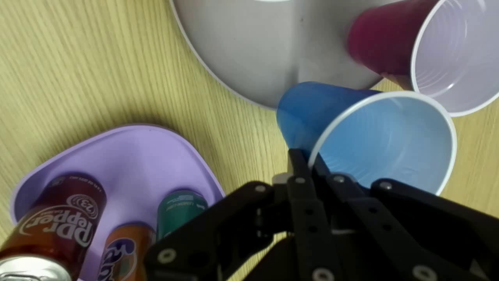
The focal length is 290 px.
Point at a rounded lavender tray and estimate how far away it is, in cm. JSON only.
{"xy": [152, 152], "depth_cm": 29.4}
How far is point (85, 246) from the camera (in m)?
0.233
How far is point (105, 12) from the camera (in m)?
0.236
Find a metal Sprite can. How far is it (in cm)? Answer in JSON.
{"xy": [179, 211], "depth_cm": 29.3}
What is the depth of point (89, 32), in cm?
24.0
